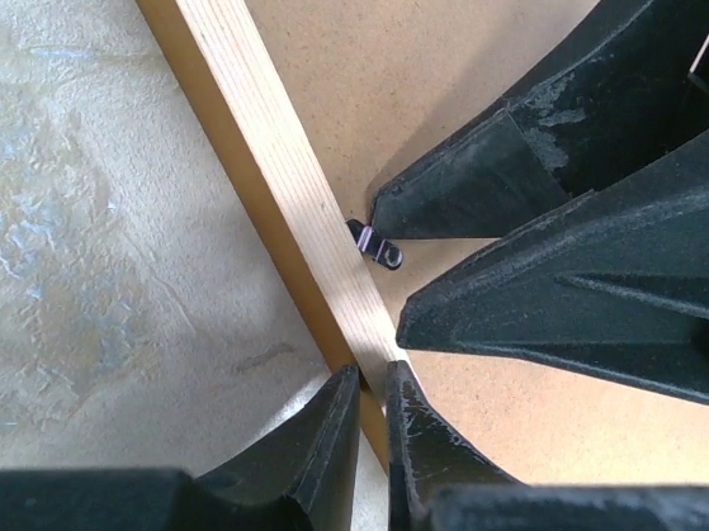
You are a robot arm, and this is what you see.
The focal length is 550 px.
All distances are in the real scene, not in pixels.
The estimated distance from pixel 391,384 to pixel 572,4 is 17 cm.
For pixel 572,4 versus pixel 98,178, closer to the camera is pixel 98,178.
As far as I can tell, pixel 307,313 is 15 cm from the camera.
Looking at pixel 214,302 and pixel 672,444, the camera sits closer to pixel 214,302.
Pixel 391,384 appears at a camera distance of 12 cm.
From the lens, pixel 209,113 is about 13 cm away.
